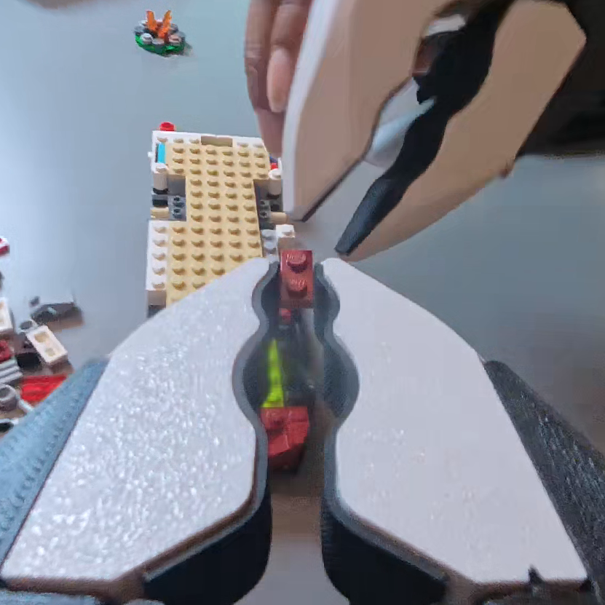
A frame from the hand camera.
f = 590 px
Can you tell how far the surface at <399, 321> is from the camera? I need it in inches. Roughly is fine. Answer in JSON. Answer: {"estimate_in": 4}
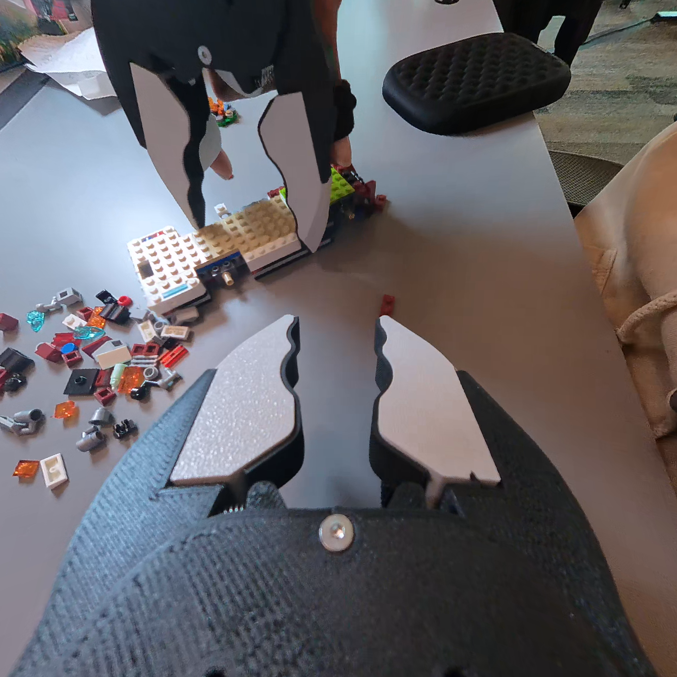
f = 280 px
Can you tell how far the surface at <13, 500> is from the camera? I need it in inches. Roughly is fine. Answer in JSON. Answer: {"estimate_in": 6}
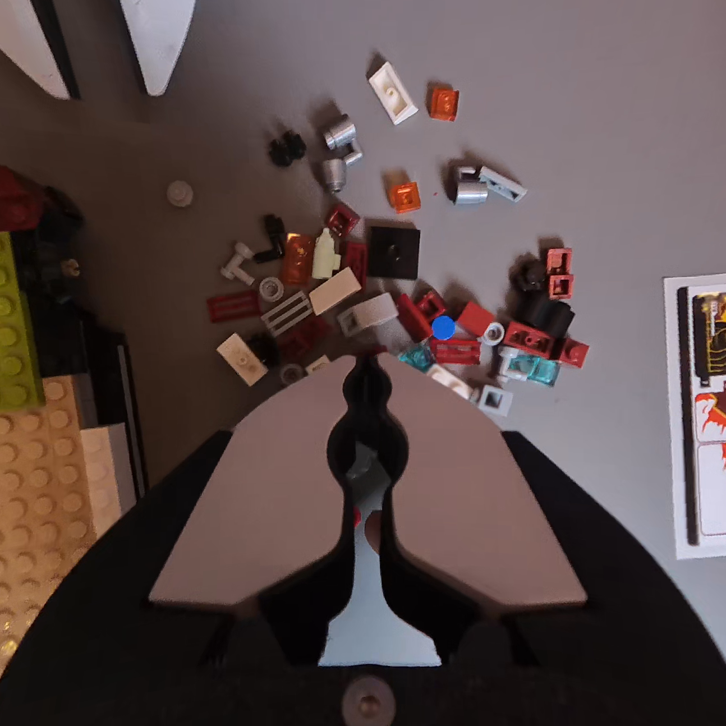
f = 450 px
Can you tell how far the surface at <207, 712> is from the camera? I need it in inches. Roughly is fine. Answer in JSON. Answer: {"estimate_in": 2}
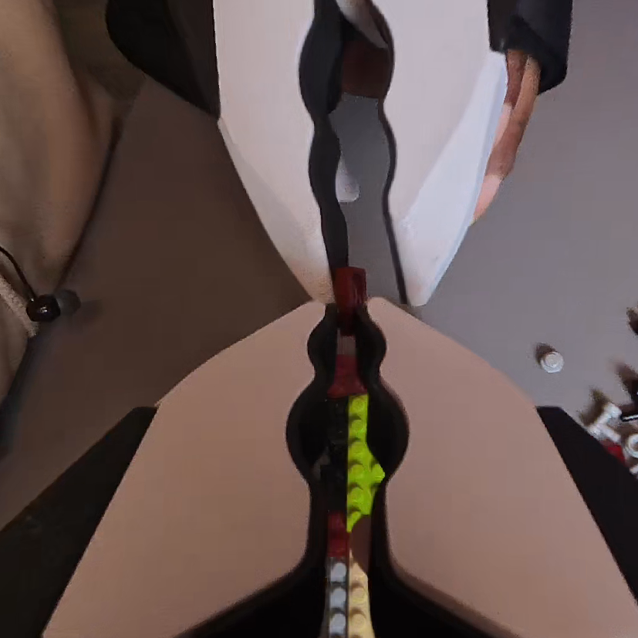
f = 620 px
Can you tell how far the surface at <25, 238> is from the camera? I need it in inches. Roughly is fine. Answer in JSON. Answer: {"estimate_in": 12}
